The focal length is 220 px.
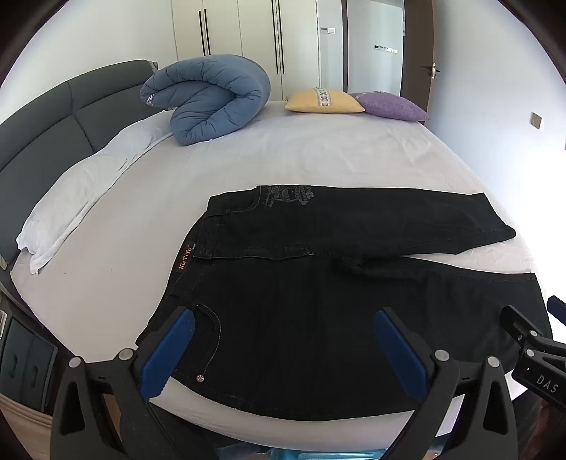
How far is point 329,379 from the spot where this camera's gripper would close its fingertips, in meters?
0.119

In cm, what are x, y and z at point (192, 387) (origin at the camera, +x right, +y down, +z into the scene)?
(-9.3, 14.9, 17.9)

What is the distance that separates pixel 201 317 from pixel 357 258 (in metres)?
0.213

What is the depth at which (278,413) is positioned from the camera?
163 millimetres

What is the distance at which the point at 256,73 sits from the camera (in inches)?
27.87

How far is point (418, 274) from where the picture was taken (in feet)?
0.835

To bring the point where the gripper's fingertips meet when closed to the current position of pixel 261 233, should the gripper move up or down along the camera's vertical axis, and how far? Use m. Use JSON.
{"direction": "up", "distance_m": 0.054}

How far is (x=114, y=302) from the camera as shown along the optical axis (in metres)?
0.284

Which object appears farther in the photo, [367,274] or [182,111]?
[182,111]

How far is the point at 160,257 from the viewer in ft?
1.137

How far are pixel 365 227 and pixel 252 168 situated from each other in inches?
12.84

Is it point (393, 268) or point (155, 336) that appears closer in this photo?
point (155, 336)

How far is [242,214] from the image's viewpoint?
0.357 m

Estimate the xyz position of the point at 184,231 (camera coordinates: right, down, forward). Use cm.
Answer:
(-18.5, -2.8, 38.6)

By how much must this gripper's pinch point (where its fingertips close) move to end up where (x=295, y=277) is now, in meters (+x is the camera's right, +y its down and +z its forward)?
(0.017, 0.005, 0.141)

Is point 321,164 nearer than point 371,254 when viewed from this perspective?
No

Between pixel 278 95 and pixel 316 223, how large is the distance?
208.7 centimetres

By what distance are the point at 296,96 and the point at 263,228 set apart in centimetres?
87.9

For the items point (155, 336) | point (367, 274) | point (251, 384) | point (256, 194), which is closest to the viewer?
point (155, 336)

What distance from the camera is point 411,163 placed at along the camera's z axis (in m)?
0.502

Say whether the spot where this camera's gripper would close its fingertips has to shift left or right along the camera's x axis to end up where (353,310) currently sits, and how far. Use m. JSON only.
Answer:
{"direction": "right", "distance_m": 0.082}

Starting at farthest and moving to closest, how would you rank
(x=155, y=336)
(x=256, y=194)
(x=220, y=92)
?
(x=220, y=92)
(x=256, y=194)
(x=155, y=336)

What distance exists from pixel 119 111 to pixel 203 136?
0.920 m

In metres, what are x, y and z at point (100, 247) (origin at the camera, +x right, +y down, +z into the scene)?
(-0.430, 0.003, 0.384)

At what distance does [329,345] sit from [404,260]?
0.162m

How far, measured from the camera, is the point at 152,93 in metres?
0.638

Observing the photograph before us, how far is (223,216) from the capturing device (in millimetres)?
357
